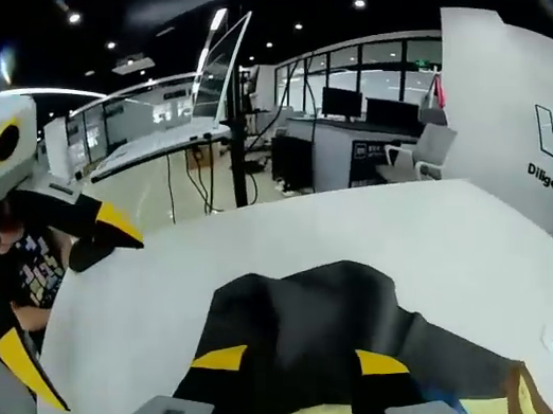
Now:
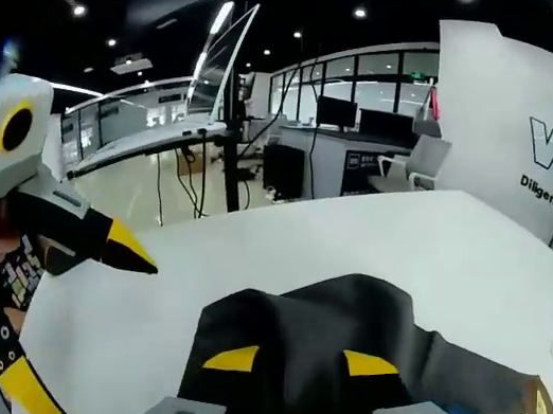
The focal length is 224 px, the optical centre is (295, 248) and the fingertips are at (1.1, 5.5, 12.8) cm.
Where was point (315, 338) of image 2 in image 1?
[305, 317]
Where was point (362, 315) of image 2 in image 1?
[347, 297]
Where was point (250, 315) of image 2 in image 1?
[250, 298]
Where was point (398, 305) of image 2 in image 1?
[381, 288]
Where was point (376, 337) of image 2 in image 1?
[359, 317]
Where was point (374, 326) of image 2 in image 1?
[357, 307]
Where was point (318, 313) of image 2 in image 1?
[308, 296]
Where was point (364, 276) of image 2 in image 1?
[353, 263]
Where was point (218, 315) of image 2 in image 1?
[226, 297]
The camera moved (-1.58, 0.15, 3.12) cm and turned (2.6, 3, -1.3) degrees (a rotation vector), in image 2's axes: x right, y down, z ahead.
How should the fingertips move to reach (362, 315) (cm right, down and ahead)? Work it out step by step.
In image 1: (347, 297)
Lens distortion: too large to triangulate
Estimated depth ≈ 16.2 cm
Right of the camera ≈ 5.2 cm
Down from the camera ≈ 5.1 cm
Offset = (right, down, depth) - fingertips = (5.2, 5.1, 16.2) - (1.1, 5.5, 12.8) = (4.1, -0.4, 3.4) cm
Between the fingers? no
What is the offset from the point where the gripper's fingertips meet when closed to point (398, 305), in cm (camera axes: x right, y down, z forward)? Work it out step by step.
In image 1: (381, 288)
Lens distortion: too large to triangulate
Estimated depth ≈ 15.6 cm
Right of the camera ≈ 7.9 cm
Down from the camera ≈ 4.4 cm
Offset = (right, down, depth) - fingertips = (7.9, 4.4, 15.6) - (1.1, 5.5, 12.8) = (6.8, -1.1, 2.8) cm
Between the fingers? no
